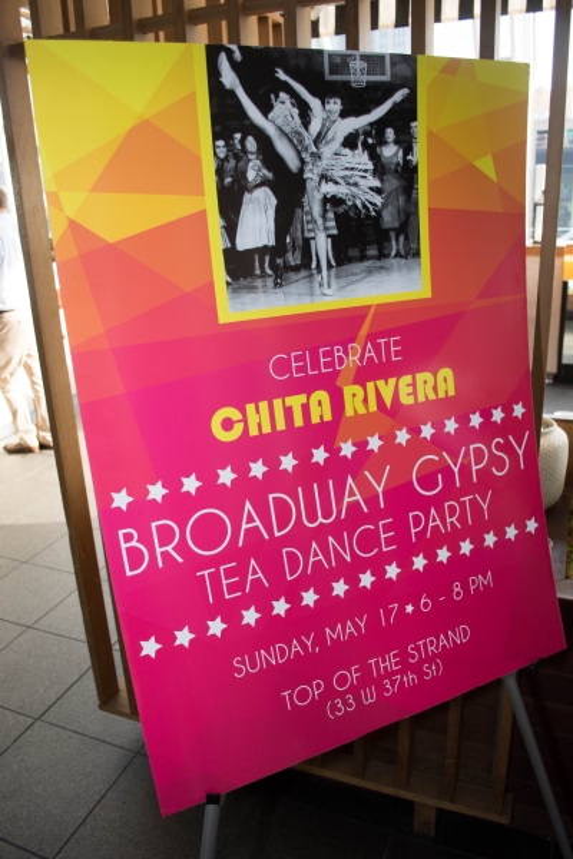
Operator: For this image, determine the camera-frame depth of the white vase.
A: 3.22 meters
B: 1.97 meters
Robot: B
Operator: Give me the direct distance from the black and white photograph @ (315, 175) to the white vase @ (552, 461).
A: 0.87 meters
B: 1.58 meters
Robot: A
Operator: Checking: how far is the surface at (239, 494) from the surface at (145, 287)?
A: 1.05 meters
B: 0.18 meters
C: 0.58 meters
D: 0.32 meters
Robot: D
